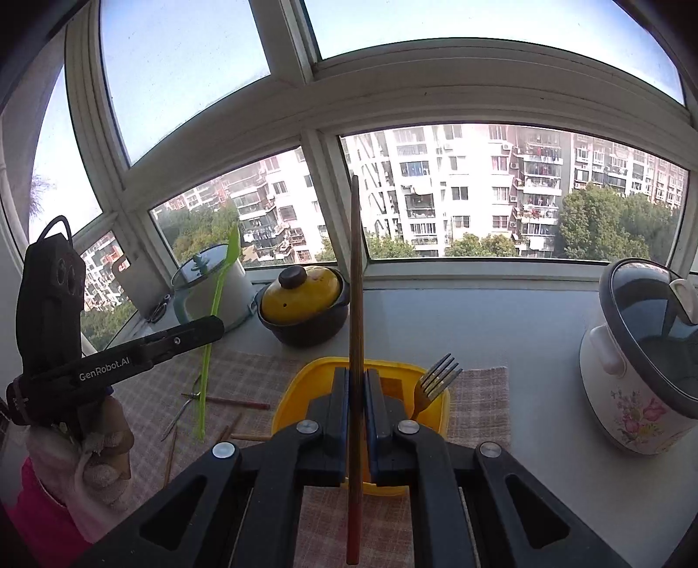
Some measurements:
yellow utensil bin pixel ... (301,385)
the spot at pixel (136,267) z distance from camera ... 68 centimetres.
